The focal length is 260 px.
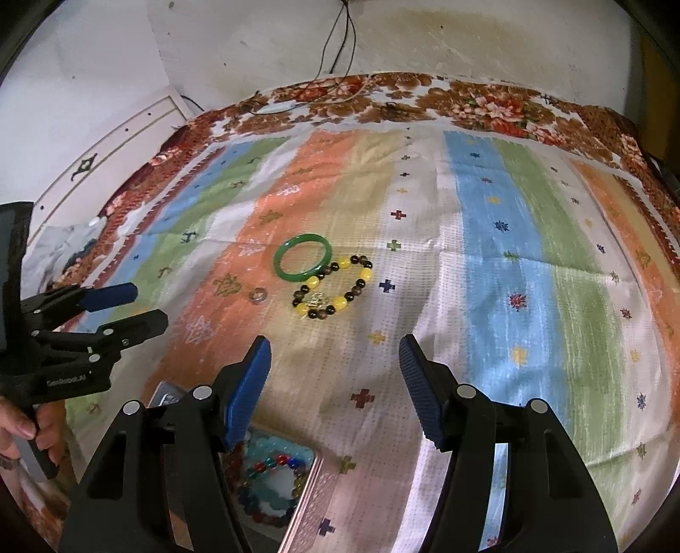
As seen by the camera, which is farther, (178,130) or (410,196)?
(178,130)

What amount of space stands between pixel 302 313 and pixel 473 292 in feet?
0.582

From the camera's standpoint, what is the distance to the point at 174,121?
2.934 feet

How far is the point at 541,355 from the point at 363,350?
17.7 centimetres

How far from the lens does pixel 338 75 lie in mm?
772

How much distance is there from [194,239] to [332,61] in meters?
0.851

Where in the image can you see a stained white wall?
(425,43)

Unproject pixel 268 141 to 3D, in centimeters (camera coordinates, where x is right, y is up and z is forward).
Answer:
(-19.0, 37.0, 61.8)

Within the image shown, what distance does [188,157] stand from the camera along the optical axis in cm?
69.8

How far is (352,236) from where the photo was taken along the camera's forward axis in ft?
1.060

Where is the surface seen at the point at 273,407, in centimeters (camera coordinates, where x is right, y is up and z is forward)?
(-5.8, -11.3, 20.6)

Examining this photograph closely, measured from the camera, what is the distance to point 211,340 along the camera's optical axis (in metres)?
0.256

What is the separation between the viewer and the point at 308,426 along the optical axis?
0.628ft

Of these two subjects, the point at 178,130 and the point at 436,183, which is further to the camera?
the point at 178,130

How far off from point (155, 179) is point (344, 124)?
2.028 feet

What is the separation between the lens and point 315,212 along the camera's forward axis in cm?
37.1

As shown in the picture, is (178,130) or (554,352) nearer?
(554,352)

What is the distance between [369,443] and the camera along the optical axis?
0.173 metres
